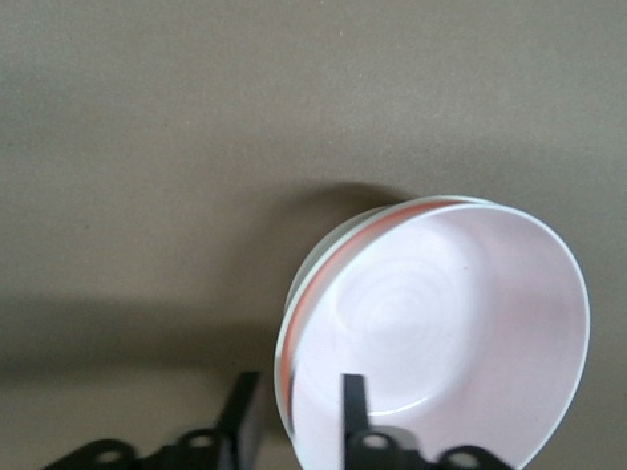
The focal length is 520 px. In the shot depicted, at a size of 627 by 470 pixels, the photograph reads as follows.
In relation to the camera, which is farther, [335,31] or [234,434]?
[335,31]

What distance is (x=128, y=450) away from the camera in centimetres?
11.8

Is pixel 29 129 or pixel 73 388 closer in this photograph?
pixel 29 129

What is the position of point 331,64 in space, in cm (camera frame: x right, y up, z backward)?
(0.7, 6.4, -19.2)

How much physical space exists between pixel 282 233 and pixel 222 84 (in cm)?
5.9

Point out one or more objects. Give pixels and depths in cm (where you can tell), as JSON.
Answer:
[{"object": "white bowl", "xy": [319, 262]}, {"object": "pink bowl", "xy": [448, 332], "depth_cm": 21.4}]

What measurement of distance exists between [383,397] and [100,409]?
0.366 ft

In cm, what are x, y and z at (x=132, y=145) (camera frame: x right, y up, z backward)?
(-6.4, 3.2, -18.3)

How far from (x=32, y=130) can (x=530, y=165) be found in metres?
0.194

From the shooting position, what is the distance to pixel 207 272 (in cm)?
19.8

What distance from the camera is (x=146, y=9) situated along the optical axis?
0.574 feet

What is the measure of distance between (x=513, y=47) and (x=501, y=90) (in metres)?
0.018

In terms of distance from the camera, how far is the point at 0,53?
0.168 meters

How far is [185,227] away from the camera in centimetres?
19.3

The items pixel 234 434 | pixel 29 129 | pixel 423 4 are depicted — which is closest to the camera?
pixel 234 434

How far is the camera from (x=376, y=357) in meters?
0.210

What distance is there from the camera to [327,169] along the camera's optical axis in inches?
7.88

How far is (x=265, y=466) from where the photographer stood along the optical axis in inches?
8.66
